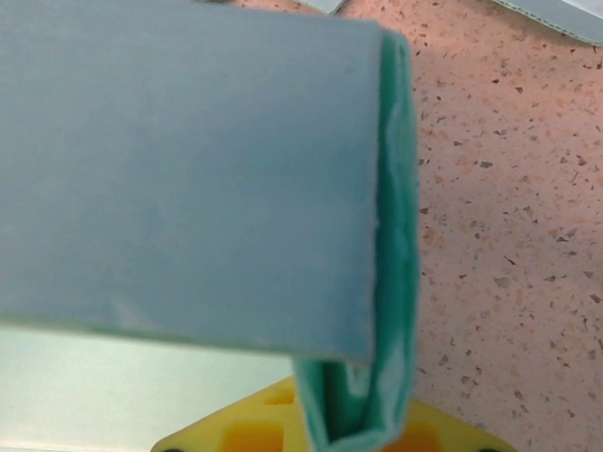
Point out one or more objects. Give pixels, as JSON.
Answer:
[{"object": "doubled green-edged wall", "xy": [383, 303]}]

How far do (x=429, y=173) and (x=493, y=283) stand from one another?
0.041 metres

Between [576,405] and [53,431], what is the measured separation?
153mm

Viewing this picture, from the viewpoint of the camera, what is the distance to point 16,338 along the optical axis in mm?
141

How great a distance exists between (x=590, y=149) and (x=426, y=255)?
0.066m

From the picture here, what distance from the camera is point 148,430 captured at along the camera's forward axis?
131 millimetres

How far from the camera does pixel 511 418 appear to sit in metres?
0.119

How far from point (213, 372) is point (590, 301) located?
11.6 cm

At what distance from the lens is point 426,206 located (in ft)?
0.462

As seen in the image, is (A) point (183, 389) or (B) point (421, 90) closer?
(A) point (183, 389)

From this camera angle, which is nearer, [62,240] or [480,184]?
[62,240]

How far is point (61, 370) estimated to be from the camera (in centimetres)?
13.8

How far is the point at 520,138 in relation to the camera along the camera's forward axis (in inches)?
5.66

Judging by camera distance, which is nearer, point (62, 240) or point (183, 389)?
point (62, 240)

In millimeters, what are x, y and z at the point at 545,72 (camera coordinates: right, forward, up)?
(85, 150, 54)

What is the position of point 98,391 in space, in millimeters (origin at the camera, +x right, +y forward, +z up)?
(-62, 135, -51)

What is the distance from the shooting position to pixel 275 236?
0.063 meters

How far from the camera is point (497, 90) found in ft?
0.492
